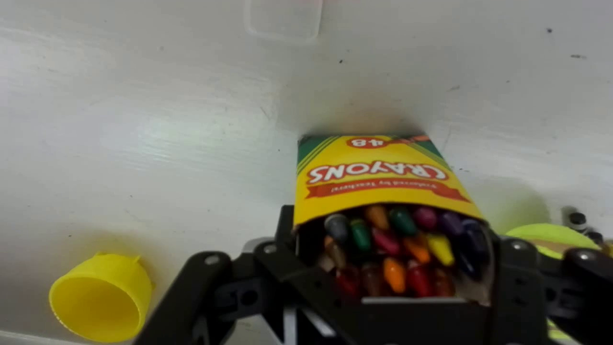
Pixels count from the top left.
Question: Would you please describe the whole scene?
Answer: A black gripper is at the bottom of the view, around an open yellow and green box of crayons in many colours. A yellow cup lies on the white surface to the left, and a clear plastic item is near the top. Part of a yellow-green object and some small dark items can be seen at the right edge.

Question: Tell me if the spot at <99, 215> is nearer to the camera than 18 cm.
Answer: no

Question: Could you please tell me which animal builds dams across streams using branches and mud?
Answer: Beavers build dams across streams using branches and mud.

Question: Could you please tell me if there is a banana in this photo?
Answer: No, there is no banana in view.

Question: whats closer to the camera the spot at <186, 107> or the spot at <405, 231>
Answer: spot at <405, 231>

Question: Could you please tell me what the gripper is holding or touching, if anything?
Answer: The gripper appears to be holding an open box of crayons.

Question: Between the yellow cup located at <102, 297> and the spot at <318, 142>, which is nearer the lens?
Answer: spot at <318, 142>

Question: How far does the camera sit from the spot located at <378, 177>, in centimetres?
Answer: 14.3

